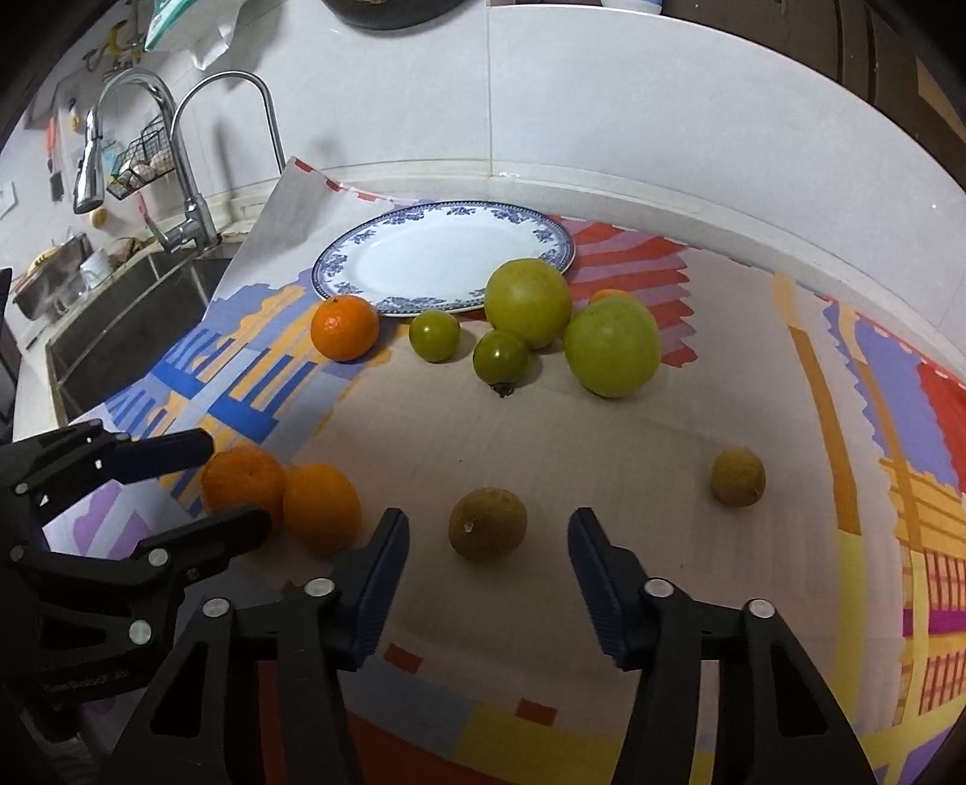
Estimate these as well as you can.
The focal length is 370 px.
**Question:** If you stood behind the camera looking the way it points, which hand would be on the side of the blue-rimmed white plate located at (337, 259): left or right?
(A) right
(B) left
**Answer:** (B) left

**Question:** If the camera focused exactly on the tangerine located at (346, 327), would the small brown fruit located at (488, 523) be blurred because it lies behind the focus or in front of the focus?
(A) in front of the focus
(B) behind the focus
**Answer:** (A) in front of the focus

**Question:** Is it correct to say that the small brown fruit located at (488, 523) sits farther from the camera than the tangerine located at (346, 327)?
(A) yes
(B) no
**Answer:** (B) no

